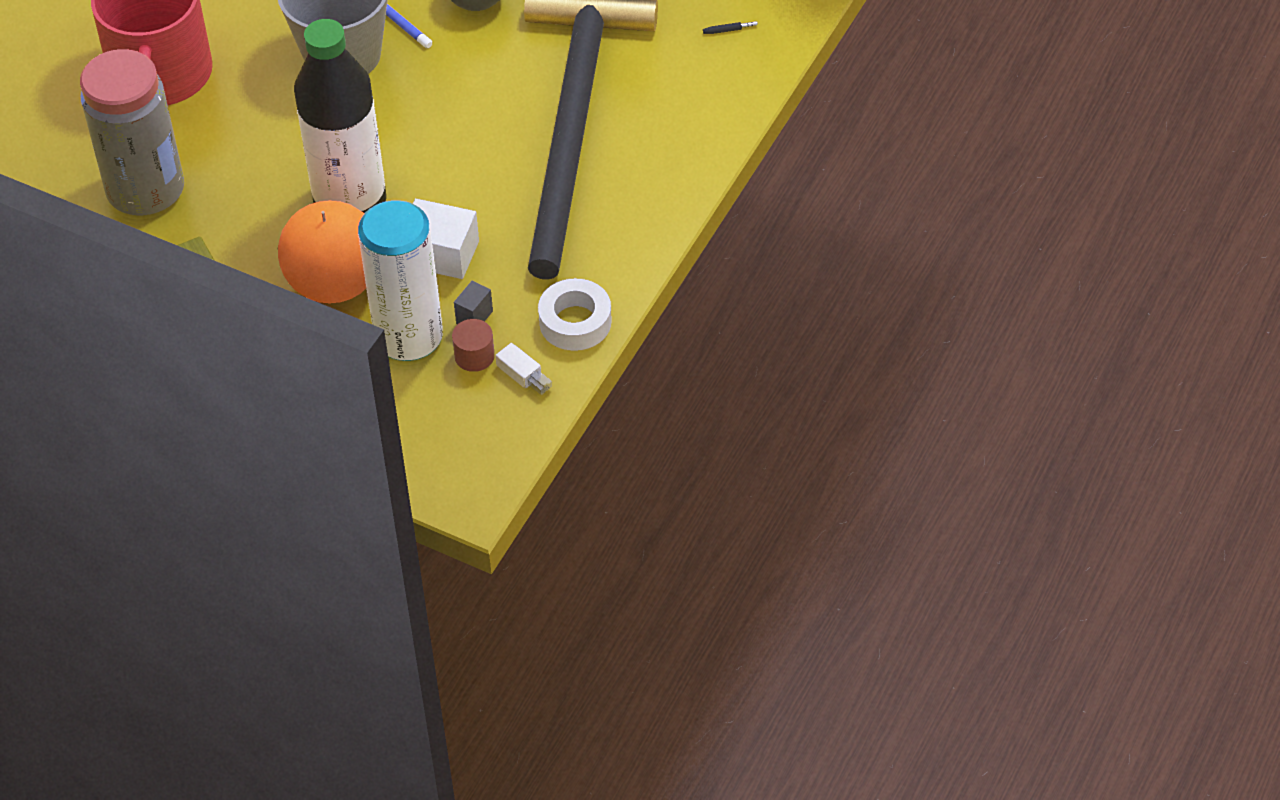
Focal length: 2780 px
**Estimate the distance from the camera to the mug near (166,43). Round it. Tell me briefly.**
Approximately 7ft.

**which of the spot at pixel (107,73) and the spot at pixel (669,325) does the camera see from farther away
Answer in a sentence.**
The spot at pixel (669,325) is further away.

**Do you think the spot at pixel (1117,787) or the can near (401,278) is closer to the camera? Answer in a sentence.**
The can near (401,278) sits closer.

